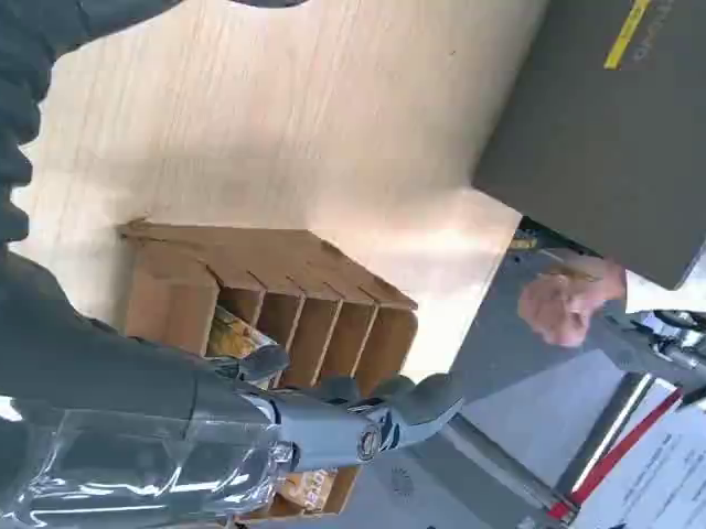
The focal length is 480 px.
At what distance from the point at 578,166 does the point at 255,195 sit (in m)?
0.279

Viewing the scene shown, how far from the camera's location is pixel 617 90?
1.300 feet

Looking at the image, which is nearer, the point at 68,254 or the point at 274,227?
the point at 68,254

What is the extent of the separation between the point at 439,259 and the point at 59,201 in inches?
16.34

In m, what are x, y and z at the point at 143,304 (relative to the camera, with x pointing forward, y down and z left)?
(0.300, 0.026, 0.133)

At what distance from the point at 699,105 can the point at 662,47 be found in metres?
0.065

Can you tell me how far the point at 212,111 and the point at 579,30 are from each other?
1.147 feet

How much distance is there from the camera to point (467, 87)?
47.0cm

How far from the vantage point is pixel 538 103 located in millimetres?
469

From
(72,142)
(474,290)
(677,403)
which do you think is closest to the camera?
(72,142)

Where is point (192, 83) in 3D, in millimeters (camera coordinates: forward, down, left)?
(293, -112, 99)

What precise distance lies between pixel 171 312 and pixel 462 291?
44.9cm

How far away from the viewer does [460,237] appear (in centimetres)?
59.2

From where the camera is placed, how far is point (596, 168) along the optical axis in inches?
15.80

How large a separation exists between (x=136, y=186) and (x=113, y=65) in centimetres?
7.2

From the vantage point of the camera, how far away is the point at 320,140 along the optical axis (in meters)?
0.382

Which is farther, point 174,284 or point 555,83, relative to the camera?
point 555,83

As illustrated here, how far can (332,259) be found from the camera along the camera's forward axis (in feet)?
1.218

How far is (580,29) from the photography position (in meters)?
0.442

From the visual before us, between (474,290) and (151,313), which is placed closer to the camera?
(151,313)

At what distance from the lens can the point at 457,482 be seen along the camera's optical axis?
1.424 m

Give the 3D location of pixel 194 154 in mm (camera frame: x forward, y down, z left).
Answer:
(315, -73, 105)

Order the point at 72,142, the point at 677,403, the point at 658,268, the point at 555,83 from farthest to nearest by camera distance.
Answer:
the point at 677,403 → the point at 555,83 → the point at 658,268 → the point at 72,142
